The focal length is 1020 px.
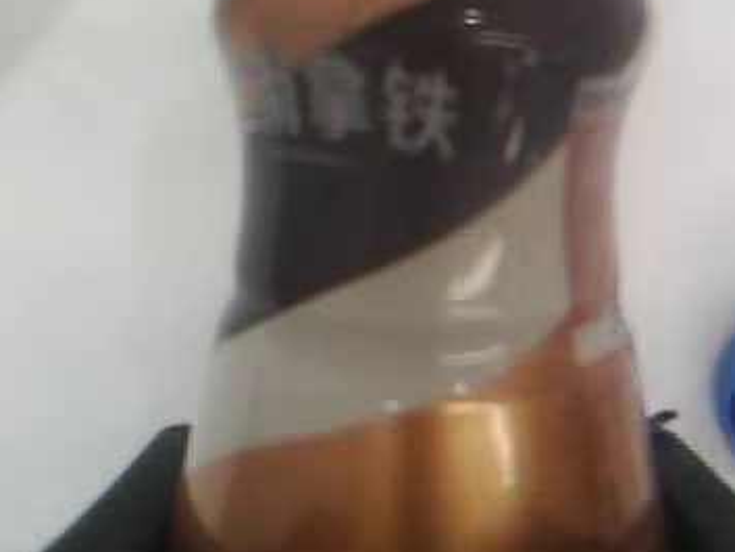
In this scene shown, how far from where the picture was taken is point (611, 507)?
9.0 cm

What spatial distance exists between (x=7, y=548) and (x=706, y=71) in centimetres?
14.9

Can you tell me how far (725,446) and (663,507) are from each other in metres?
0.090

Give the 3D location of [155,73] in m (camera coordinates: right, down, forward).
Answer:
(-0.036, -0.035, 0.176)

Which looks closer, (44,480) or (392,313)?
(392,313)

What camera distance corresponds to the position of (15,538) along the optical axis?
0.189 meters

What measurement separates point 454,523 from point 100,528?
3.3cm

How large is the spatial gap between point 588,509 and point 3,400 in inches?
5.05

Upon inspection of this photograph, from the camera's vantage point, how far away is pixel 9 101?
0.581ft

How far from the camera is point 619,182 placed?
176 mm

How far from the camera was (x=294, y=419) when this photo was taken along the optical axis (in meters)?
0.088

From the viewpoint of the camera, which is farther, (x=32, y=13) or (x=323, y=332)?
(x=32, y=13)

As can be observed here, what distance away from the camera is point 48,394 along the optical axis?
0.185m

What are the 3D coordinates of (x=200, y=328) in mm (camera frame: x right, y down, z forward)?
(-29, 9, 182)

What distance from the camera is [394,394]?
3.36 inches

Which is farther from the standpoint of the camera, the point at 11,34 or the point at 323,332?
the point at 11,34

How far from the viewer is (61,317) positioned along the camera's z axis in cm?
18.3

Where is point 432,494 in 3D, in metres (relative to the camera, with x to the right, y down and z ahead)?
(0.005, 0.018, 0.084)

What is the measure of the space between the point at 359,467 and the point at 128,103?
110 millimetres

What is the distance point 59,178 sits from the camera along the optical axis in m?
0.179
